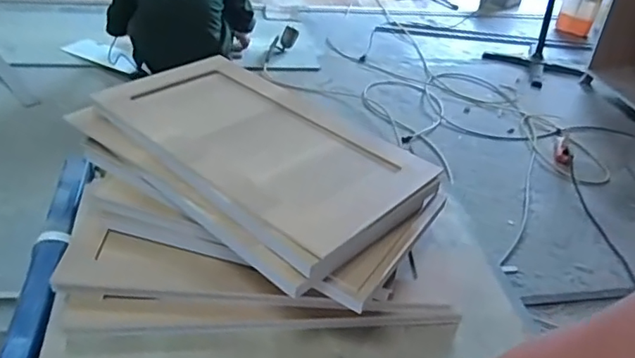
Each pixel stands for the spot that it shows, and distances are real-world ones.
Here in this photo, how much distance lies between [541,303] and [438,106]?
121.6 centimetres

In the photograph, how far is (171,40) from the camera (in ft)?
7.525

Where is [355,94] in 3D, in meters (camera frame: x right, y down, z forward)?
(0.186, -0.411, 2.581)

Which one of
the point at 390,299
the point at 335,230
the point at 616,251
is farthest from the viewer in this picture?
the point at 616,251

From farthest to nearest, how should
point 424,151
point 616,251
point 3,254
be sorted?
point 424,151, point 616,251, point 3,254

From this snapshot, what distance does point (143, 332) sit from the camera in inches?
25.01

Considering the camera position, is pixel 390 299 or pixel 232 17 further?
pixel 232 17

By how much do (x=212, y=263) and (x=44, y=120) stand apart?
1.903 meters

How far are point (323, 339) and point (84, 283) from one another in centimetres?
29.8

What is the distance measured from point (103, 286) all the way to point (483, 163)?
1.805m

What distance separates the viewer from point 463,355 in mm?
673

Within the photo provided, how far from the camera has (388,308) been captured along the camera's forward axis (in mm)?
674

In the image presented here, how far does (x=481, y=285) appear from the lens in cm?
76.2

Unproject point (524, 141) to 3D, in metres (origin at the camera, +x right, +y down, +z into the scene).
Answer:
(0.909, -0.166, 2.347)

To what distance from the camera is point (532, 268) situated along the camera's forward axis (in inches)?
67.81

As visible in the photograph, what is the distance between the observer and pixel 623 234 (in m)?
1.890

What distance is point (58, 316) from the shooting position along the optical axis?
64.0 cm

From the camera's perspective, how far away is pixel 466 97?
8.686 ft

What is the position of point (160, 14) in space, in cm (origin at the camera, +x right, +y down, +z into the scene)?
(-65.0, -68.2, 221.3)

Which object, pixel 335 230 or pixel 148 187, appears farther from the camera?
pixel 148 187

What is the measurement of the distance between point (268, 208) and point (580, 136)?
2.213 meters

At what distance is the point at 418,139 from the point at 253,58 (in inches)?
39.59
